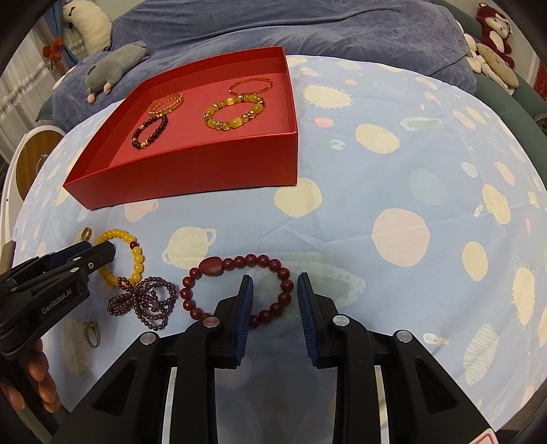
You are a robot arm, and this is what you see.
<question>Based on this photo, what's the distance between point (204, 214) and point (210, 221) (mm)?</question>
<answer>8 millimeters</answer>
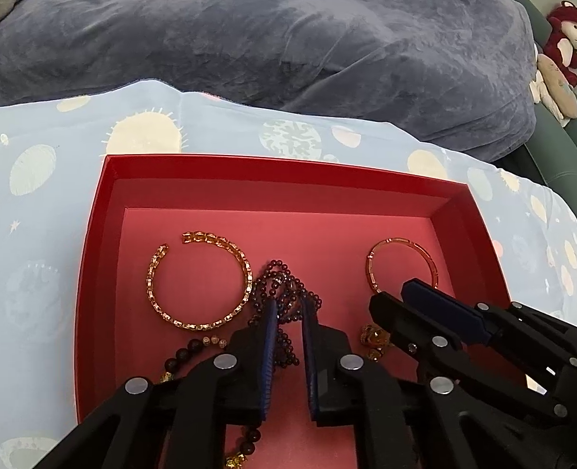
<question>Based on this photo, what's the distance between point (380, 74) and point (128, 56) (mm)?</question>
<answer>576 millimeters</answer>
